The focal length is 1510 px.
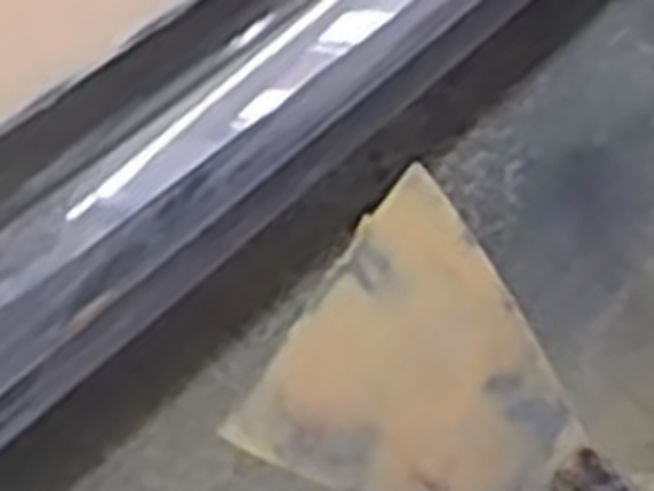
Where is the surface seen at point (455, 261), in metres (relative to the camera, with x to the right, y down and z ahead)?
(0.042, 0.005, 0.498)

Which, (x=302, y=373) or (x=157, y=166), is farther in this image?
(x=157, y=166)

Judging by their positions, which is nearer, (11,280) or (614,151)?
(11,280)

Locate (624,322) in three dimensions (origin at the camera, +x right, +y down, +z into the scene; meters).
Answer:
(0.209, 0.055, 1.048)

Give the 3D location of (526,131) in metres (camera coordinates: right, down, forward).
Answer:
(0.159, -0.091, 1.190)

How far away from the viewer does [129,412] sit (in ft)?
3.45

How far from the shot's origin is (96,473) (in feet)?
3.36

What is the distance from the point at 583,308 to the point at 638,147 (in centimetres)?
15.4

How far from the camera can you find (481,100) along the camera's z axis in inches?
47.69

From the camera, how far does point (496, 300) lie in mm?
493

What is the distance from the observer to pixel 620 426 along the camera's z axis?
3.243 feet

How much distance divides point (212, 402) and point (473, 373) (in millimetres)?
578

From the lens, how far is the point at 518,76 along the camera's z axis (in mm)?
1226

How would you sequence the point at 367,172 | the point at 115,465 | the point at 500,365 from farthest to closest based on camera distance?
the point at 367,172, the point at 115,465, the point at 500,365

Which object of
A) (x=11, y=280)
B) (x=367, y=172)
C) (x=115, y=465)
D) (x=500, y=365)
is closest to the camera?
(x=500, y=365)

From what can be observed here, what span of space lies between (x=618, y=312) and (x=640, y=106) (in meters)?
0.20

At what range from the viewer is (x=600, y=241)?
3.612 feet

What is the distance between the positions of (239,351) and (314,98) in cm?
43.0

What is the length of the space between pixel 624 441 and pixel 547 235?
0.638ft

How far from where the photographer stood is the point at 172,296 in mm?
649

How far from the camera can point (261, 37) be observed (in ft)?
2.03

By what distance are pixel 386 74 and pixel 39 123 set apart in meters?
0.23

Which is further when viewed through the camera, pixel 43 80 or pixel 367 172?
pixel 367 172
